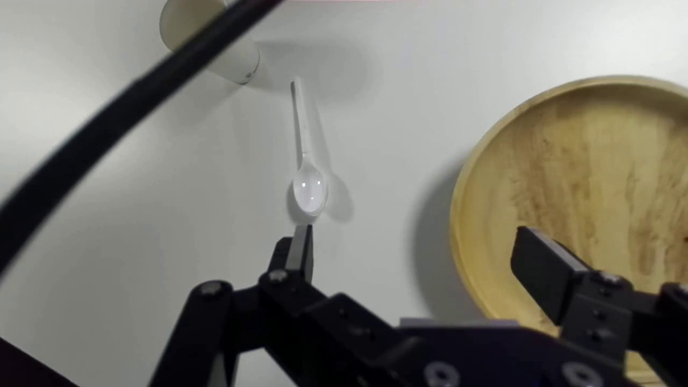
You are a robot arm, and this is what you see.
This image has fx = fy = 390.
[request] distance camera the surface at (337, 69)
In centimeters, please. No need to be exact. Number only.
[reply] 45
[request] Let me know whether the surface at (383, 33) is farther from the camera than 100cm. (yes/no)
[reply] no
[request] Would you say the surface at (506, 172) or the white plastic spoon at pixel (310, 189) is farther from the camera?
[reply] white plastic spoon at pixel (310, 189)
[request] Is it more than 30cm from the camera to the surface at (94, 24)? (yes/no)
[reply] yes
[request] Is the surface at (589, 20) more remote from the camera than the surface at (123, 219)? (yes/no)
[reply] no
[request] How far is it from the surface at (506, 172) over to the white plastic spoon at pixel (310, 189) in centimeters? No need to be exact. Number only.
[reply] 20
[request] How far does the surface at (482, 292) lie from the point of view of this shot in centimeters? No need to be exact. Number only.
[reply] 34
